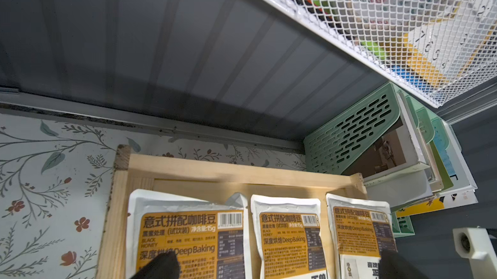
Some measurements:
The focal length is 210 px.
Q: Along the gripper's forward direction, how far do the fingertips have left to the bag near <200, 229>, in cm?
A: Around 5.4 cm forward.
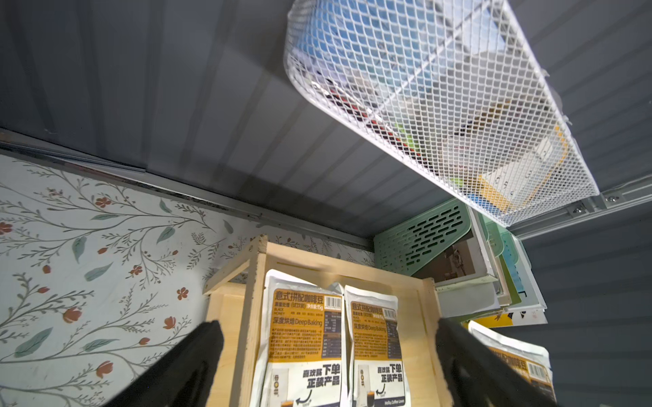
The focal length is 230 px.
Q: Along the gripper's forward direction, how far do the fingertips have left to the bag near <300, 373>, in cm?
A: Around 5.1 cm forward.
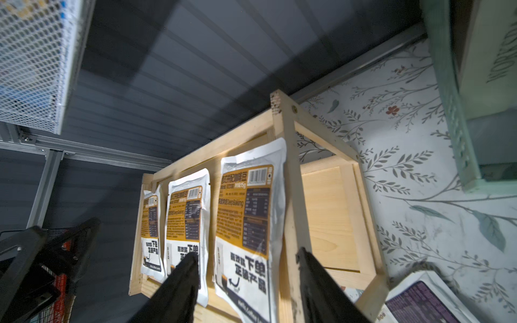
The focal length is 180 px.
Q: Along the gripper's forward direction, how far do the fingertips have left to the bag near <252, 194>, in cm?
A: Around 5.3 cm forward.
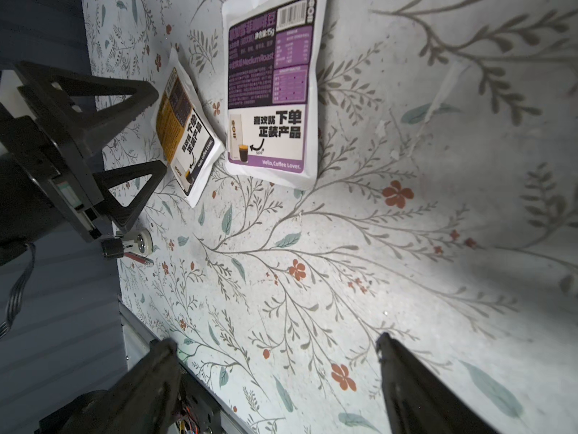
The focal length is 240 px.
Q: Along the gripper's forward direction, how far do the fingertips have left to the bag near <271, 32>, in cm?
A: Around 12.9 cm forward.
